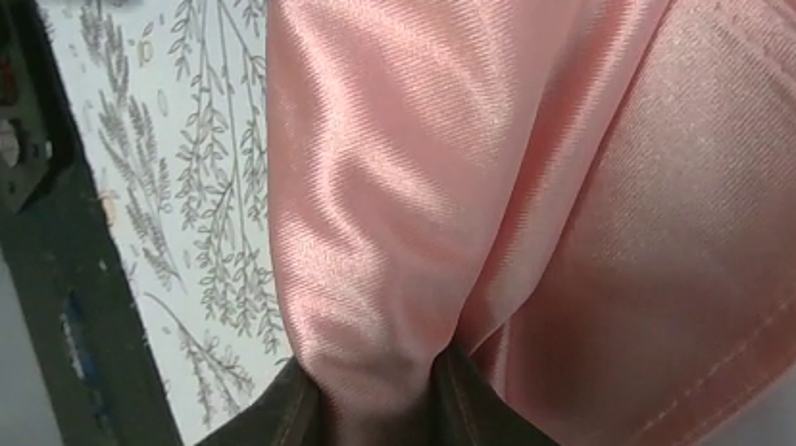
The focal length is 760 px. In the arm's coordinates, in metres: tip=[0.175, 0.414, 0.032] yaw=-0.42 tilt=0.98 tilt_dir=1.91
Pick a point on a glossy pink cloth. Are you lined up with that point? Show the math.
Glossy pink cloth: at (485, 79)
Spot straight below the gripper: (430, 341)
Offset right in the image ≈ 0.033 m
Offset up in the image ≈ 0.053 m
Image right, in the arm's axes = (cos(yaw), sin(yaw)) = (cos(-0.42), sin(-0.42)) = (0.913, -0.408)
Image up, in the arm's axes = (-sin(yaw), cos(yaw)) = (0.408, 0.913)
Move = offset right · image right + offset up · image up = 0.033 · (0.913, -0.408) + 0.053 · (0.408, 0.913) = (0.052, 0.035) m
Goal = tip + move = (0.175, 0.414) + (0.052, 0.035) = (0.227, 0.449) m
Length of the move = √(0.052² + 0.035²) = 0.063 m
Lined up (within 0.02 m)? 0.063 ≥ 0.02, so no
